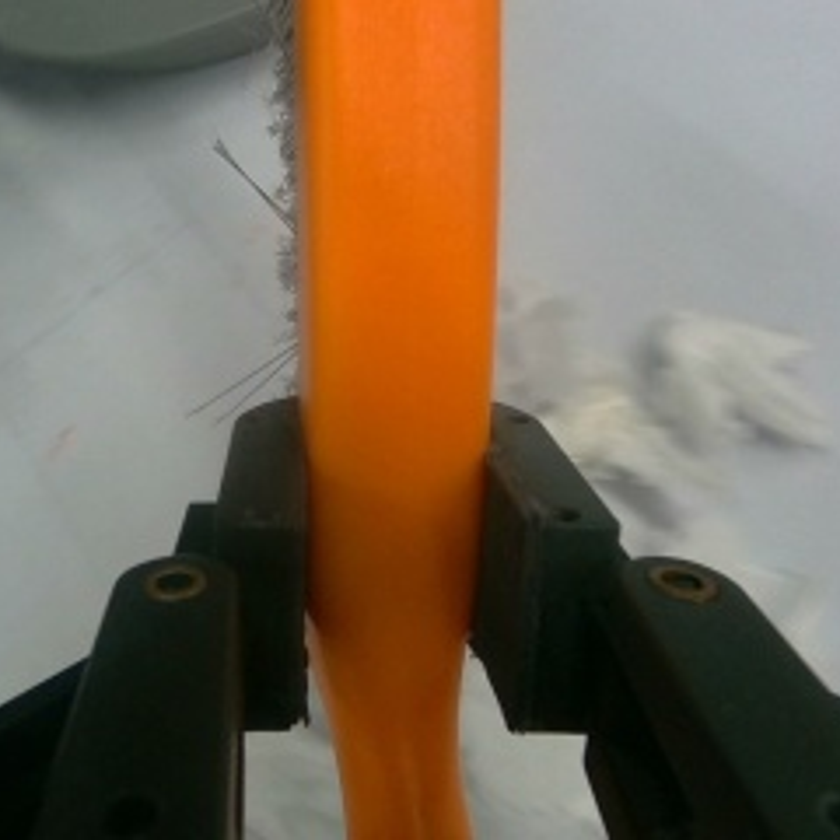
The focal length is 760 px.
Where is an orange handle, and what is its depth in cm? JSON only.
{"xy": [400, 57], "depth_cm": 7.8}
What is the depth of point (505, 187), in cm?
24.7
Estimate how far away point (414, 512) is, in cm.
8.8
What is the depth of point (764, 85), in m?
0.239
